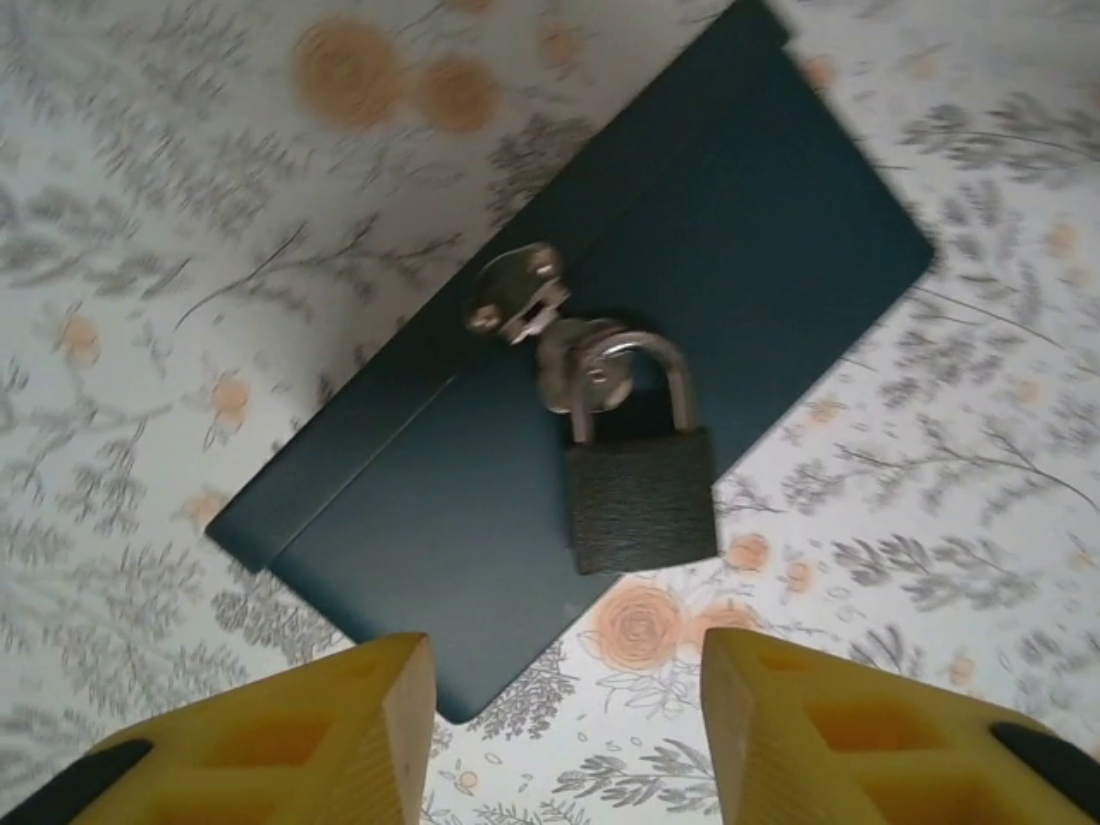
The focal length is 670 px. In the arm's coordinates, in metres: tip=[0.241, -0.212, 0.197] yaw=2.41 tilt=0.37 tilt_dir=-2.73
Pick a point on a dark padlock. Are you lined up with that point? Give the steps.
Dark padlock: pixel (640, 490)
Where the gripper would land: (524, 536)
Error right in the image ≈ 0.023 m
Error up in the image ≈ 0.013 m
Image right, in the arm's axes = (cos(yaw), sin(yaw)) = (cos(2.41), sin(2.41)) = (-0.744, 0.668)
Image up, in the arm's axes = (-sin(yaw), cos(yaw)) = (-0.668, -0.744)
Move = error right × image right + error up × image up = 0.023 × (-0.744, 0.668) + 0.013 × (-0.668, -0.744) = (-0.026, 0.006) m
New position = tip + move = (0.241, -0.212) + (-0.026, 0.006) = (0.215, -0.206) m
Length of the move = √((-0.026)² + 0.006²) = 0.027 m
Lined up (within 0.02 m)? 0.027 ≥ 0.02, so no
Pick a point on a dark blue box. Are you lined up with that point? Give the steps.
Dark blue box: pixel (516, 430)
Where the gripper would land: (524, 536)
Error right in the image ≈ -0.001 m
Error up in the image ≈ 0.025 m
Image right, in the arm's axes = (cos(yaw), sin(yaw)) = (cos(2.41), sin(2.41)) = (-0.744, 0.668)
Image up, in the arm's axes = (-sin(yaw), cos(yaw)) = (-0.668, -0.744)
Move = error right × image right + error up × image up = -0.001 × (-0.744, 0.668) + 0.025 × (-0.668, -0.744) = (-0.016, -0.019) m
New position = tip + move = (0.241, -0.212) + (-0.016, -0.019) = (0.225, -0.231) m
Length of the move = √((-0.016)² + (-0.019)²) = 0.025 m
Lined up (within 0.02 m)? 0.025 ≥ 0.02, so no
